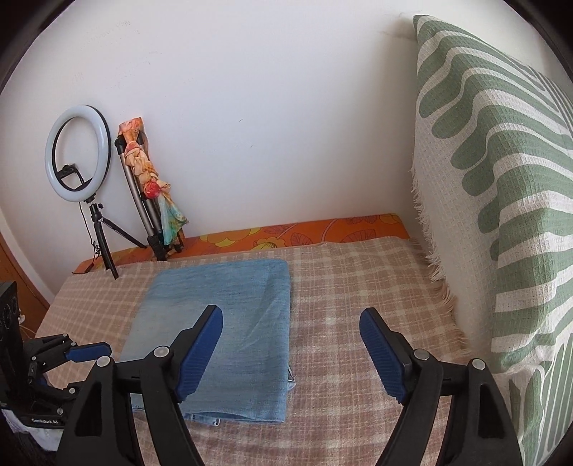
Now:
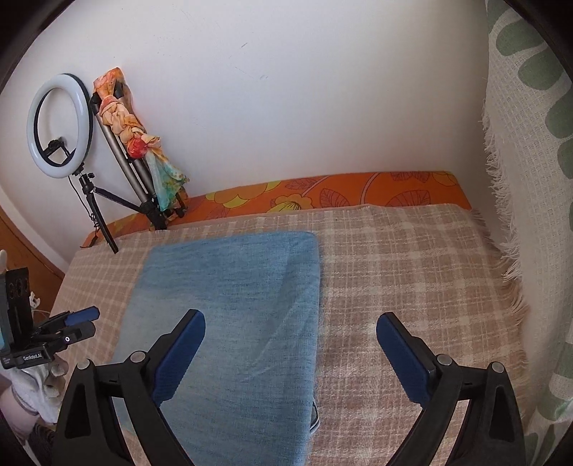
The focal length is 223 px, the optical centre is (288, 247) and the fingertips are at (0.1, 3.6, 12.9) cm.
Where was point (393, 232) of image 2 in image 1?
[343, 259]
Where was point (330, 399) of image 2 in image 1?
[302, 370]
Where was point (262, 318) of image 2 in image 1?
[251, 313]
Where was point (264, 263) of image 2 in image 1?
[252, 279]
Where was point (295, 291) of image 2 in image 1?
[273, 294]
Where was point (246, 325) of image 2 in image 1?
[240, 317]
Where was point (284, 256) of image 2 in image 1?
[265, 274]
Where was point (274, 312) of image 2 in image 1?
[259, 308]
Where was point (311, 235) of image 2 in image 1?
[284, 261]
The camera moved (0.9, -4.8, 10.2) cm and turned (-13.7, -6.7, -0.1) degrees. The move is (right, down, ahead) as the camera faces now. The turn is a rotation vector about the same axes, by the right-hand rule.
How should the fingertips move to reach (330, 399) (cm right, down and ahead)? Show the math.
Same point in image 1: (302, 370)
Lens distortion: too large to triangulate
Depth ≈ 16.5 cm
Right of the camera ≈ 3.7 cm
Down from the camera ≈ 13.7 cm
Offset = (right, down, depth) - fingertips = (3.7, 13.7, 16.5) - (0.1, 3.6, 12.9) = (3.6, 10.1, 3.6) cm
Would the fingertips close on that exact spot? no
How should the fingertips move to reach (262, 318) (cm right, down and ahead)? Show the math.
Same point in image 1: (251, 313)
Lens distortion: small
Without the rotation = (251, 313) rotated by (13.7, 6.7, 0.1) degrees = (278, 257)
Disparity in y = 257 - 318 = -61 px
Pixels from centre = 257 - 247 = 10 px
Depth = (focal length × move down - pixels from centre × move ahead) / disparity = (223 × (-4.8) - 10 × 10.2) / (-61) = (-1070.4 - 102) / (-61) = -1172.4 / (-61) = 19.2 cm
Right of the camera ≈ -2.3 cm
Down from the camera ≈ 6.3 cm
Offset = (right, down, depth) - fingertips = (-2.3, 6.3, 19.2) - (0.1, 3.6, 12.9) = (-2.4, 2.7, 6.3) cm
Would the fingertips close on that exact spot? no
